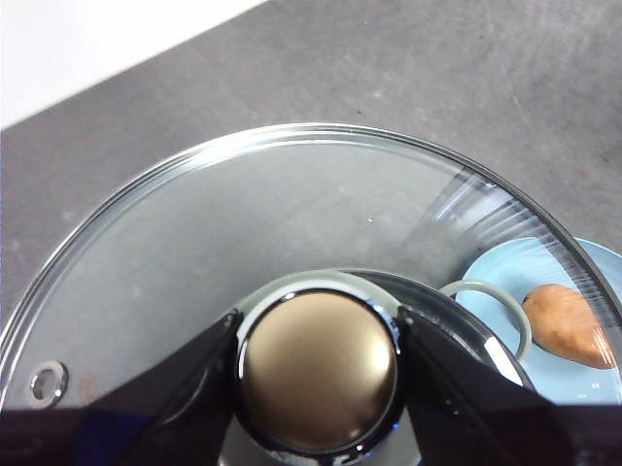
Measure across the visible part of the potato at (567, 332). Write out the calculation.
Real size ≈ 7.0 cm
Opposite edges: (547, 284), (580, 362)
Size in pixels = √((580 − 547)² + (362 − 284)²) = 85 px
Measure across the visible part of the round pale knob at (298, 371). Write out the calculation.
Real size ≈ 3.6 cm
Opposite edges: (243, 371), (396, 371)
Size in pixels = 396 − 243 = 153 px
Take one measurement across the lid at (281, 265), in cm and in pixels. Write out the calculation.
Real size ≈ 21.4 cm
Opposite edges: (43, 268), (591, 262)
Size in pixels = √((591 − 43)² + (268 − 262)²) = 548 px
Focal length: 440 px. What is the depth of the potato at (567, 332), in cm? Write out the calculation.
Distance = focal length × real size / size in pixels = 440 × 7.0 / 85 = 36.2 cm
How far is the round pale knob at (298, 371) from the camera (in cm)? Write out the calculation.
Distance = focal length × real size / size in pixels = 440 × 3.6 / 153 = 10.4 cm
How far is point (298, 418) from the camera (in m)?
0.099
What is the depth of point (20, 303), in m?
0.165
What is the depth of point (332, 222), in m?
0.487
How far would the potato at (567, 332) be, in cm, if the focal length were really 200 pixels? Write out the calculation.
Distance = focal length × real size / size in pixels = 200 × 7.0 / 85 = 16.5 cm
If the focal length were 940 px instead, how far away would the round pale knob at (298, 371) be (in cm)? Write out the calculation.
Distance = focal length × real size / size in pixels = 940 × 3.6 / 153 = 22.1 cm
